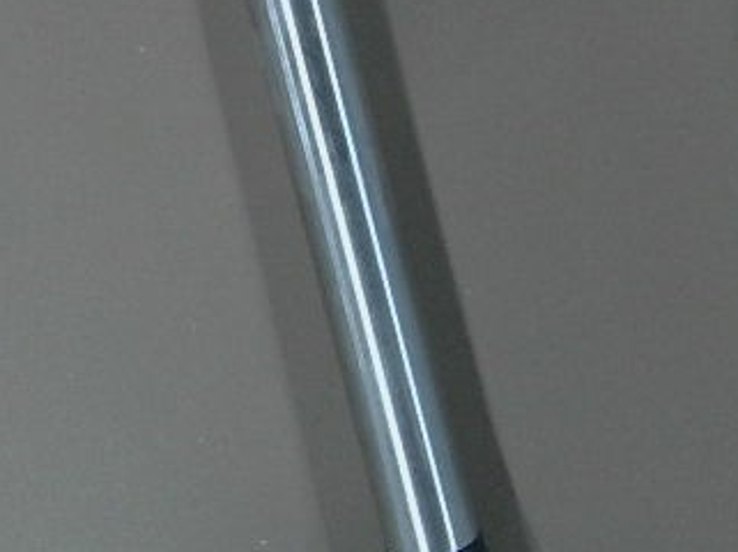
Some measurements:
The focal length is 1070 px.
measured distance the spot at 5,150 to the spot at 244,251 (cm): 7
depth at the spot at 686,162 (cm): 30
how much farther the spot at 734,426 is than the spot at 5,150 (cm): 4
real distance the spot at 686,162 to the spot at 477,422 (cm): 9
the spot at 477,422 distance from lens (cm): 30
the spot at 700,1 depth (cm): 29
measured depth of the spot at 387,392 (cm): 28
